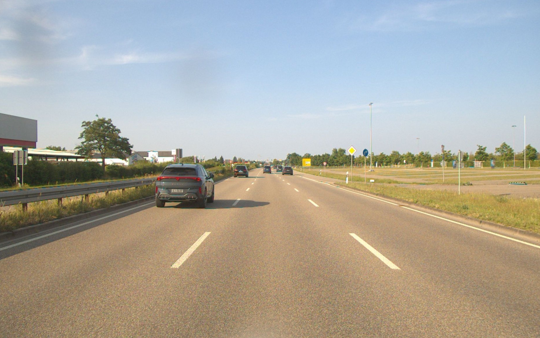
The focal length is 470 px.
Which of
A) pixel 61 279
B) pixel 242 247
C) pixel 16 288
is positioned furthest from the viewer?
pixel 242 247

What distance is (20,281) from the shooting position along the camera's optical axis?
6237 millimetres

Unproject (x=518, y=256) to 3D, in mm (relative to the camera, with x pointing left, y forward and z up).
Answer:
(-4424, 8316, -1479)

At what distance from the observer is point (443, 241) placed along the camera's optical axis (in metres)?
9.96

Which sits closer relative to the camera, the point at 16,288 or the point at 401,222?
the point at 16,288

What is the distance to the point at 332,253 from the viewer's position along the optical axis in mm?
8372

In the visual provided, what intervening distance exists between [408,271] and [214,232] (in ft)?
17.1

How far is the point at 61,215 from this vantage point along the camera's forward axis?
12411mm

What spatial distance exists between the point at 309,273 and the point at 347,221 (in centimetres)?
697

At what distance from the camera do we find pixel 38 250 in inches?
335

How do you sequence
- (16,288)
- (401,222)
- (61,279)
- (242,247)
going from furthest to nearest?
(401,222), (242,247), (61,279), (16,288)

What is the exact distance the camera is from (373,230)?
11.6 metres

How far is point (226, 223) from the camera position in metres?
12.8

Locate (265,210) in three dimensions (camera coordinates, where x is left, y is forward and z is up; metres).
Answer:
(0.15, 16.61, -1.38)

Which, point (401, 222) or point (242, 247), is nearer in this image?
point (242, 247)

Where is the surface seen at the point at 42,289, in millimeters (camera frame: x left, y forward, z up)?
(2801, 5846, -1414)

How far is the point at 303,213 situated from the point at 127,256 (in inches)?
324

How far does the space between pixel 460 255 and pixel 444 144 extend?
39.3 m

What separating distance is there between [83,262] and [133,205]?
36.3 ft

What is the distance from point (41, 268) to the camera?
7057 millimetres

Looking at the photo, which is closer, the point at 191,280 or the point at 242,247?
the point at 191,280

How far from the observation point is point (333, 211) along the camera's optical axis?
16.5m

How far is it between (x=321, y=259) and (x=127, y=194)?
13247 mm
